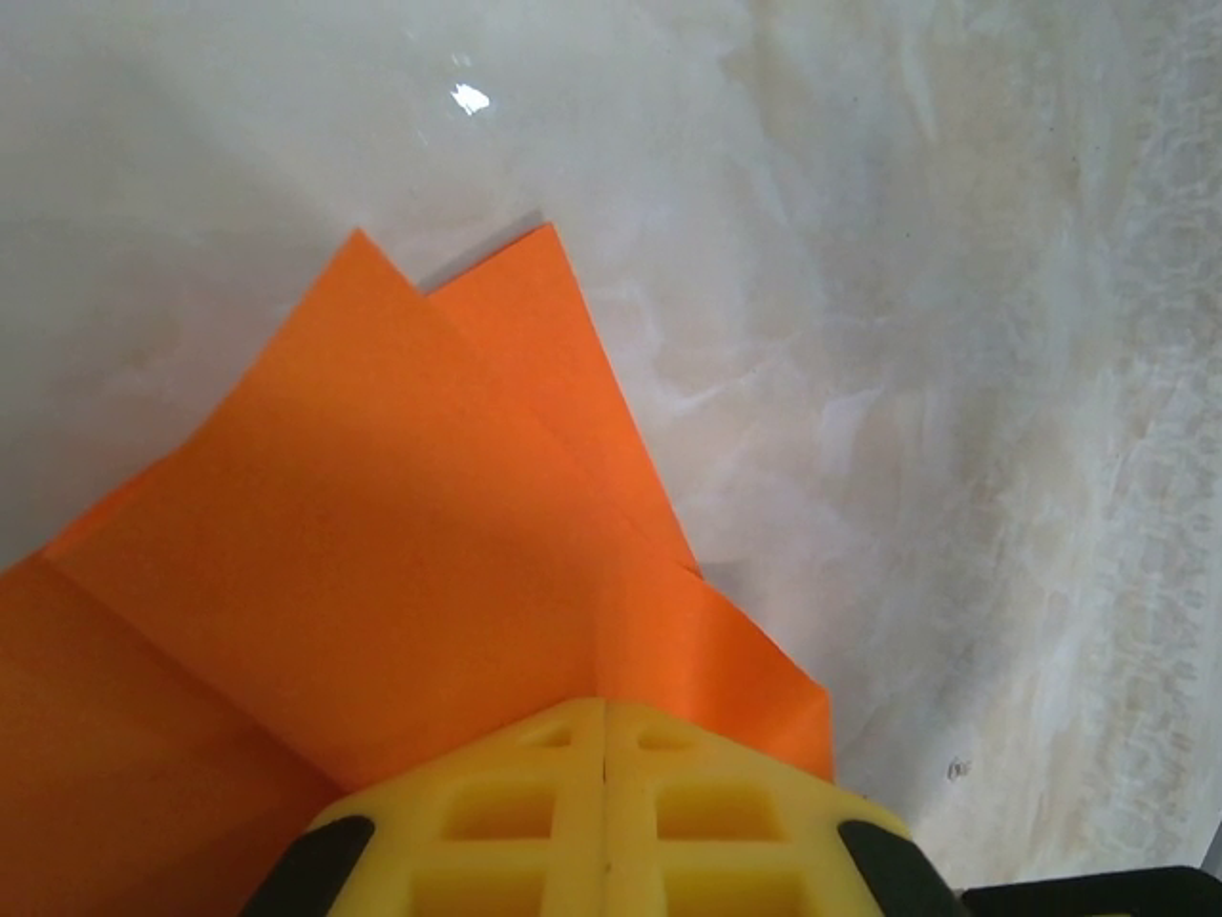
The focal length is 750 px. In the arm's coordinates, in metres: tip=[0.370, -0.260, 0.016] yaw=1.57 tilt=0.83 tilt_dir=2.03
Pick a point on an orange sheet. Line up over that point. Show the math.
Orange sheet: at (375, 553)
Going straight down, the gripper lands at: (589, 731)
Offset right in the picture ≈ -0.029 m
Offset up in the picture ≈ 0.028 m
Picture right, in the arm's axes = (cos(yaw), sin(yaw)) = (cos(1.57), sin(1.57)) = (0.001, 1.000)
Picture up, in the arm's axes = (-sin(yaw), cos(yaw)) = (-1.000, 0.001)
Move = offset right × picture right + offset up × picture up = -0.029 × (0.001, 1.000) + 0.028 × (-1.000, 0.001) = (-0.028, -0.029) m
New position = tip + move = (0.370, -0.260) + (-0.028, -0.029) = (0.342, -0.289) m
Length of the move = √((-0.028)² + (-0.029)²) = 0.040 m
Lined up already (within 0.02 m)? 0.040 ≥ 0.02, so no
